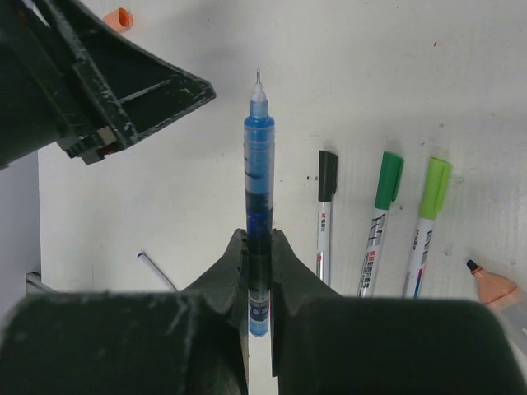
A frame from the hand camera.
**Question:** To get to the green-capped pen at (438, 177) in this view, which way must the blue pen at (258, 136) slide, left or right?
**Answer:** right

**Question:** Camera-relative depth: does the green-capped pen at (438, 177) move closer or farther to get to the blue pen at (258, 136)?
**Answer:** closer

